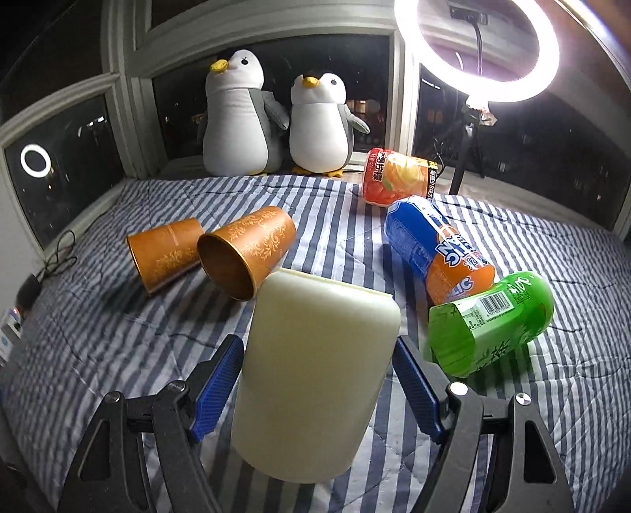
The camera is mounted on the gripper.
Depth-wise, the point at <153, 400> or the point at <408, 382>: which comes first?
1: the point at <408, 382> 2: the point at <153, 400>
2: the point at <153, 400>
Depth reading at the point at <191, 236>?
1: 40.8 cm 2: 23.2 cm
2: 23.2 cm
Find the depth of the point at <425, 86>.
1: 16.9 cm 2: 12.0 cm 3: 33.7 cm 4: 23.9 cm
3: 33.7 cm
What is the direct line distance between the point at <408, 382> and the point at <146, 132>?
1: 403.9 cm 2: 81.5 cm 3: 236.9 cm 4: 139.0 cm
2: 81.5 cm
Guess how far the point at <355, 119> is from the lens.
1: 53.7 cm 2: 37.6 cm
2: 37.6 cm
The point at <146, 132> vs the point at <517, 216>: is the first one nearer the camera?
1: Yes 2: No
2: No
